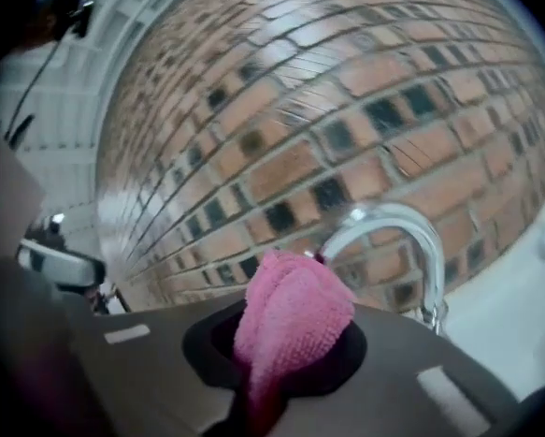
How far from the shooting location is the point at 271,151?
0.192 meters

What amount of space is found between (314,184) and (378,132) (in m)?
0.109

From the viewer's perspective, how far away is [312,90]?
5.95 inches

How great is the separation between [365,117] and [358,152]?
4.9cm

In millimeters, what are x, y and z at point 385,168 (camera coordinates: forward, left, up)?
(142, -142, 63)

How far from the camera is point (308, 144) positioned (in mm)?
172

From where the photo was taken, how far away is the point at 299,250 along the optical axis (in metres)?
0.208

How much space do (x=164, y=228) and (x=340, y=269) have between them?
44.1 cm

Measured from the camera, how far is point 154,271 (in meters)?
0.464

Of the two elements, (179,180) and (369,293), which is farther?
(179,180)

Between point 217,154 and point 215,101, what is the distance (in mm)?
105

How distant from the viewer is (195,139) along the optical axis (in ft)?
0.785

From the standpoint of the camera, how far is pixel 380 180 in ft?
0.484

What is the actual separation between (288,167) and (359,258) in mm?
164

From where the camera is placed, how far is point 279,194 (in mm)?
202

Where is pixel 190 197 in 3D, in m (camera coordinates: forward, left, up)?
(0.275, 0.174, 0.044)

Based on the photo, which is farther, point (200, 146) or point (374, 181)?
point (200, 146)

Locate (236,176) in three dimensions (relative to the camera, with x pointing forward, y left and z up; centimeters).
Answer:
(22.3, 6.0, 6.9)

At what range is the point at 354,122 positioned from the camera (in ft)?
0.471

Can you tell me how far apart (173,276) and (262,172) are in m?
0.445

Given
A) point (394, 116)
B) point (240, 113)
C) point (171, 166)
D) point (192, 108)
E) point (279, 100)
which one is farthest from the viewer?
point (171, 166)

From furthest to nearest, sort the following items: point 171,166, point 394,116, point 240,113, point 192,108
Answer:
point 171,166 > point 192,108 > point 240,113 > point 394,116

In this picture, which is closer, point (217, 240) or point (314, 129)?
point (314, 129)
